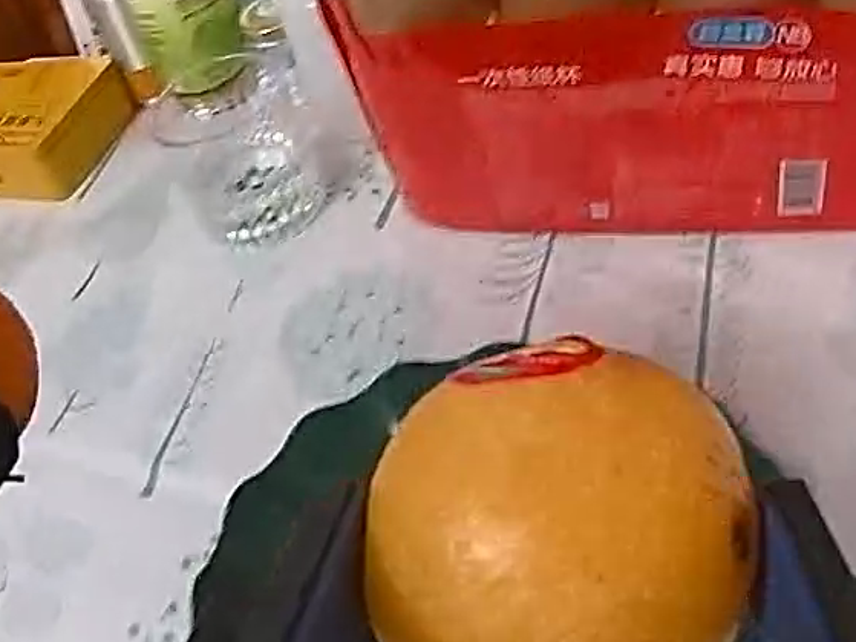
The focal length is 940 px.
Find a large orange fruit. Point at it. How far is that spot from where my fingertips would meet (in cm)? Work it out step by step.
Where the fingertips would meet: pixel (567, 513), depth ≈ 12.9 cm
Large orange fruit: pixel (559, 512), depth ≈ 9.9 cm
Ahead = object depth - fingertip depth = 9.9 - 12.9 = -3.0 cm
Right of the fingertips ≈ -0.1 cm
Down from the fingertips ≈ -0.9 cm
Straight-line distance = sqrt(ahead^2 + right^2 + down^2) = sqrt((-3.0)^2 + (-0.1)^2 + (-0.9)^2) = 3.1 cm
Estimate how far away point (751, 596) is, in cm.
10.9
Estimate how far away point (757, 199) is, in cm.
45.2
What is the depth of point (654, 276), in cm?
46.5
